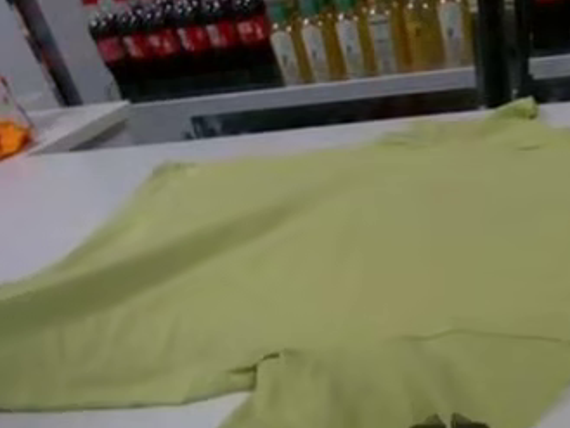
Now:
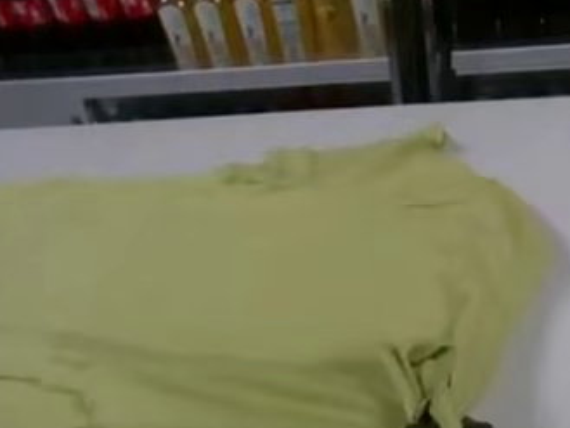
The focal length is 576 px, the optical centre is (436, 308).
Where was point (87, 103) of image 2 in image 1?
[195, 120]
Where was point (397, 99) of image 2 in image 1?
[481, 103]
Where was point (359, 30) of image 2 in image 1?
[445, 43]
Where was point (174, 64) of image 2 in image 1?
[281, 82]
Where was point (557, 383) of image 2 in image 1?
out of view
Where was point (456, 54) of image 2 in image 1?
[533, 61]
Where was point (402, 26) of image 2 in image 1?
[486, 37]
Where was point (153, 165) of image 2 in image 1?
[311, 163]
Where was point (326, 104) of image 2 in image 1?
[411, 111]
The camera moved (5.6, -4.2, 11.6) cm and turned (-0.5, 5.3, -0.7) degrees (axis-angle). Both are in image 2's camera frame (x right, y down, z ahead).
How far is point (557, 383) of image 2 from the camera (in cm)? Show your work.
Match in image 1: out of view, so can't triangulate
Estimated depth ≈ 26.1 cm
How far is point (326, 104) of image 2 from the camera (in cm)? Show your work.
Match in image 1: (411, 111)
Lens distortion: small
Without the rotation = (411, 111) rotated by (0.5, -5.3, 0.7) degrees = (360, 103)
Parallax in x = 360 − 326 = 34 px
Pixels from centre = 360 − 436 = -76 px
Depth = (focal length × move right − pixels from centre × move ahead) / parallax = (576 × 5.6 − (-76) × 11.6) / 34 = (3225.6 − (-881.6)) / 34 = 4107.2 / 34 = 120.8 cm
